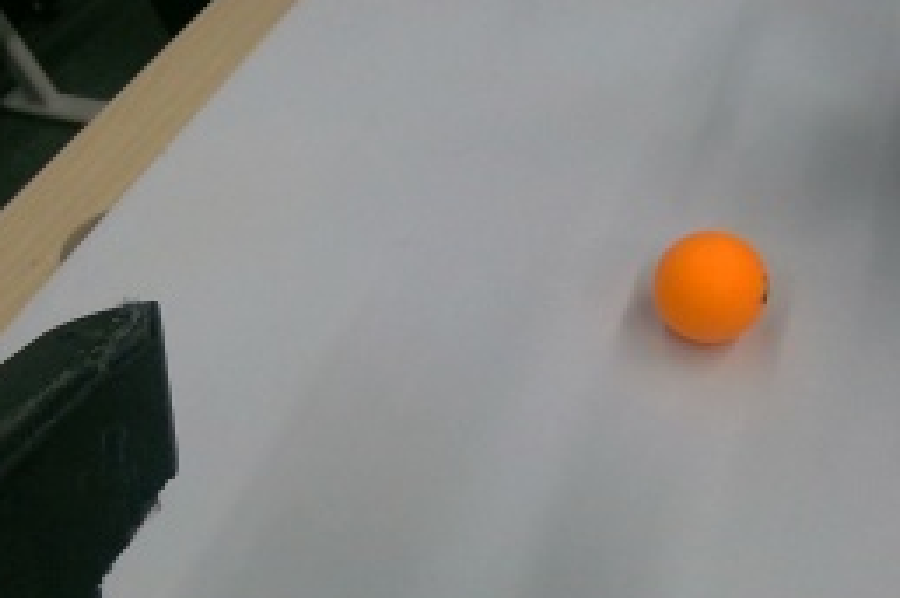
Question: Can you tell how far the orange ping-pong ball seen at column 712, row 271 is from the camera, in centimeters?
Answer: 25.9 centimeters

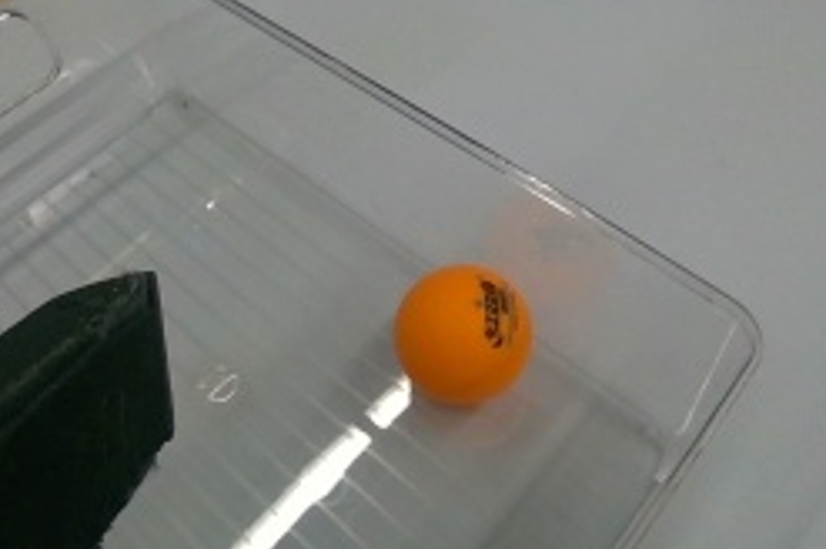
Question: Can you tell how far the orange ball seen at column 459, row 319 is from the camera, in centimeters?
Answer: 19.8 centimeters

